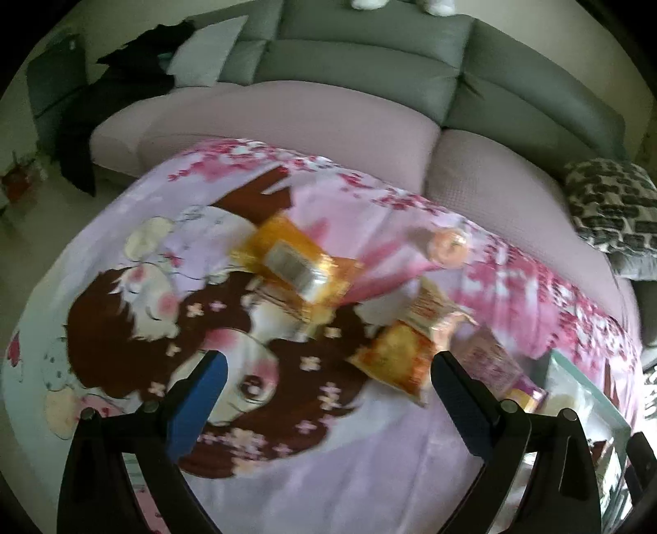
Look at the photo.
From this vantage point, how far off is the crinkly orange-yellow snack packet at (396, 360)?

6.7 inches

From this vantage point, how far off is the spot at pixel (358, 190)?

11.9 inches

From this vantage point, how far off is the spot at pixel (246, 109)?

19.5 inches

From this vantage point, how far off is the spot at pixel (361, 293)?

8.8 inches

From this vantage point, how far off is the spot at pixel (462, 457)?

5.7 inches

